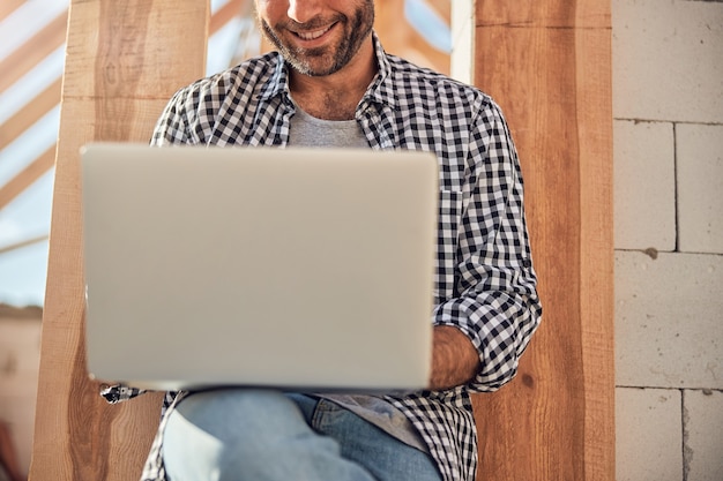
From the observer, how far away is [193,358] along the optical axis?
32.7 inches

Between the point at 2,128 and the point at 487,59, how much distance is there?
3510mm

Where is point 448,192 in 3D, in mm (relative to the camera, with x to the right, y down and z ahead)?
(152, -85, 1442)

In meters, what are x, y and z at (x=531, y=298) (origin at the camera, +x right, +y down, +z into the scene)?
(0.28, 0.09, 1.34)

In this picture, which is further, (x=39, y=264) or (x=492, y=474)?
(x=39, y=264)

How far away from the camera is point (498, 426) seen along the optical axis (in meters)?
1.61

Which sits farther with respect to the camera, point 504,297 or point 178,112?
point 178,112

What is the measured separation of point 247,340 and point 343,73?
910 millimetres

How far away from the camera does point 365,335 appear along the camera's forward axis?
819 mm

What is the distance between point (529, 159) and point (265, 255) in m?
0.98

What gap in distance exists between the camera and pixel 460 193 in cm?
144

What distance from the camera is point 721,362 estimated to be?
5.79 ft

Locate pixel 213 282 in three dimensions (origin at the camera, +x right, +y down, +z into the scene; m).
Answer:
(-0.15, 0.04, 0.82)

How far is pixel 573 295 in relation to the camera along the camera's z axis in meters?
1.64

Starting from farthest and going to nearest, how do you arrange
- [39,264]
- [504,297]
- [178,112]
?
[39,264], [178,112], [504,297]

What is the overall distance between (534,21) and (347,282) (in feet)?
3.63

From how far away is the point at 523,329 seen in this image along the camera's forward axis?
132cm

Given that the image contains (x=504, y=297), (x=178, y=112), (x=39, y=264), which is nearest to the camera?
(x=504, y=297)

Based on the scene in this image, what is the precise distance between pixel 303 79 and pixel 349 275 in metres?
0.89

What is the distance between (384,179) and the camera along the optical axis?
812 mm

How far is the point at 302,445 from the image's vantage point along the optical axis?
90 cm

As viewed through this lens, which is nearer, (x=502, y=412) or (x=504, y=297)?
(x=504, y=297)

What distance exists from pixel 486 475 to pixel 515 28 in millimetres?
913
